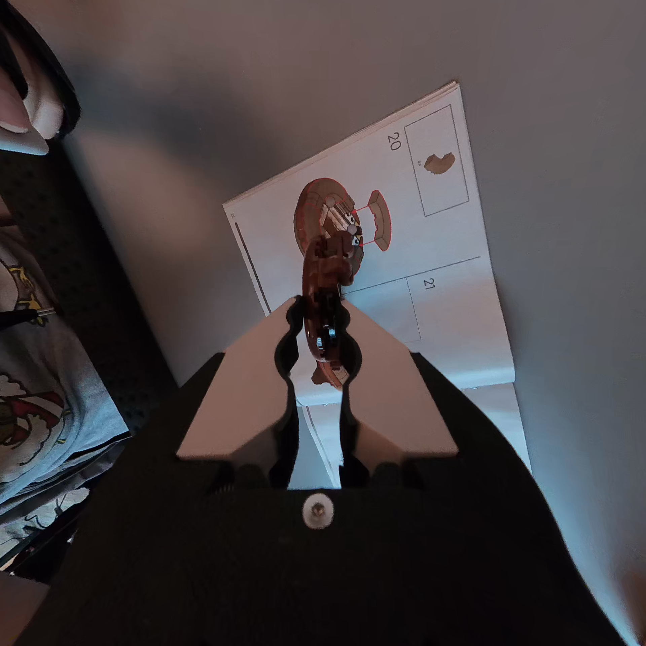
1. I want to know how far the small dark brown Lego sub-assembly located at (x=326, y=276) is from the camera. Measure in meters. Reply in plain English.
The small dark brown Lego sub-assembly located at (x=326, y=276) appears at a camera distance of 0.138 m.
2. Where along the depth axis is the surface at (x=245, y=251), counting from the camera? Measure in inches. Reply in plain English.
From the viewpoint of this photo, the surface at (x=245, y=251) is 9.0 in away.
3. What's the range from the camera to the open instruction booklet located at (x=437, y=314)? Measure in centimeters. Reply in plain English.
The z-distance from the camera to the open instruction booklet located at (x=437, y=314) is 19.3 cm.
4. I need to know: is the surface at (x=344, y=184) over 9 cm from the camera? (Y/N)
Y
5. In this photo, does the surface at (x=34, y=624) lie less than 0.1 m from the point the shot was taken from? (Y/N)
Y
